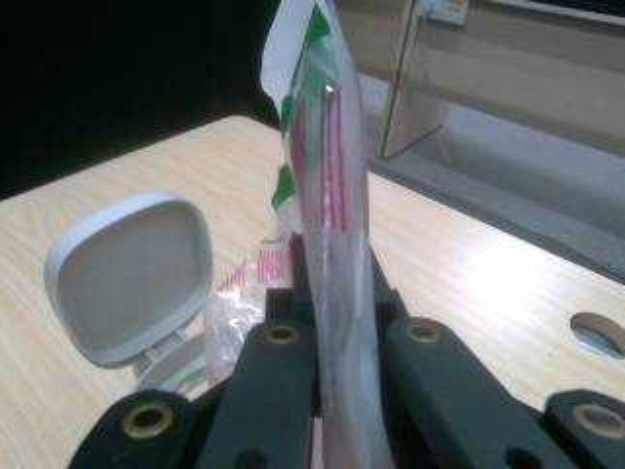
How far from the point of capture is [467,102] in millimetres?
1611

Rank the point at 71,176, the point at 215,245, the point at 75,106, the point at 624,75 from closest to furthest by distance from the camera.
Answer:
the point at 215,245, the point at 71,176, the point at 75,106, the point at 624,75

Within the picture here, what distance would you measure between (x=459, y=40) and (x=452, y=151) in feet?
2.023

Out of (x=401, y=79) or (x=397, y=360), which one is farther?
(x=401, y=79)

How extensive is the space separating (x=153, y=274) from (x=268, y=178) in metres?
0.347

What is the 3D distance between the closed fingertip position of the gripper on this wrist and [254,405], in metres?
0.060

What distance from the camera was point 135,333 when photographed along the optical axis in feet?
0.648

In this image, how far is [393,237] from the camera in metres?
0.459

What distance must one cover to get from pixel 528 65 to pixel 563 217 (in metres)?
0.616

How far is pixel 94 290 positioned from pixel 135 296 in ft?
0.074

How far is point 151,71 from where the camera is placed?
3.010 feet

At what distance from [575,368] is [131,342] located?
0.337m

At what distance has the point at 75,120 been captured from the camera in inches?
30.73

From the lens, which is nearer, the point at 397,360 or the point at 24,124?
the point at 397,360

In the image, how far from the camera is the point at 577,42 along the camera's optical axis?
1328mm

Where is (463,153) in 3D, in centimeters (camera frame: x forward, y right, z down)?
(202.6, 70.2, -37.8)

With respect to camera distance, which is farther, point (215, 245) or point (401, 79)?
point (401, 79)

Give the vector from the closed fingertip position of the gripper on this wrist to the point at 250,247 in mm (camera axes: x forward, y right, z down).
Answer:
(314, -64, 6)

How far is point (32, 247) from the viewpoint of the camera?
396 millimetres

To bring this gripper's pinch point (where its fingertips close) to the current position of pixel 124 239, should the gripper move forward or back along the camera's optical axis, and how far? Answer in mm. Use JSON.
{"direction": "forward", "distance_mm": 57}

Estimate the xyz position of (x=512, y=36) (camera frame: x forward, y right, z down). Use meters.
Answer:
(1.408, 0.645, -0.642)

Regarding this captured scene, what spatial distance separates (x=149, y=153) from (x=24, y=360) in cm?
31.6

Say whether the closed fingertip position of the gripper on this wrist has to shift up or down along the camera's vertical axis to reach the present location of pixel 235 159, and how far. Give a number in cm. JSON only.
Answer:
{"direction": "up", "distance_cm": 10.6}

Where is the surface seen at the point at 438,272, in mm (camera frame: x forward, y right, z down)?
(424, 122, 37)

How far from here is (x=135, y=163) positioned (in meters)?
0.525

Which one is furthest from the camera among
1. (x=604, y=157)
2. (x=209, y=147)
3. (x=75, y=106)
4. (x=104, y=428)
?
(x=604, y=157)

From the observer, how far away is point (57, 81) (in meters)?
0.733
